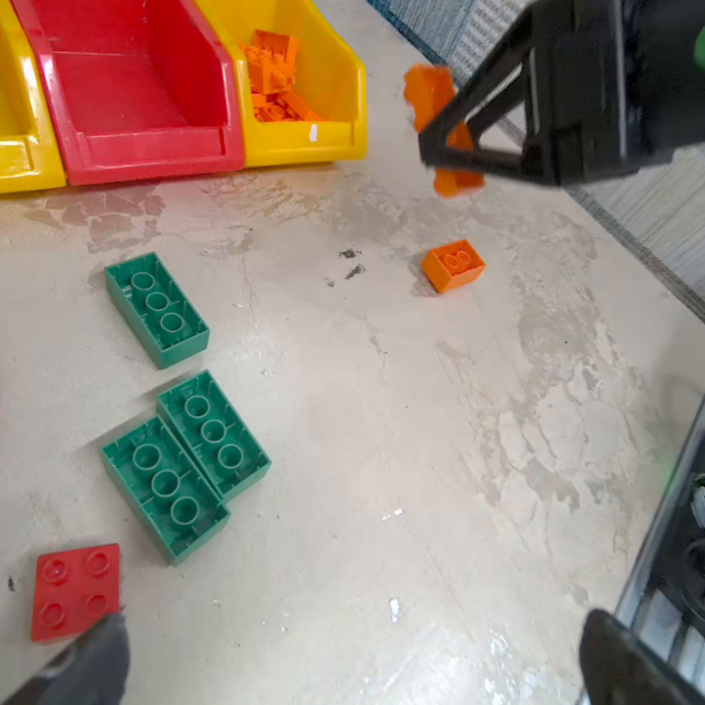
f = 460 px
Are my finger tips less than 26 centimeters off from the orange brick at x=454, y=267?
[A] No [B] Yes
A
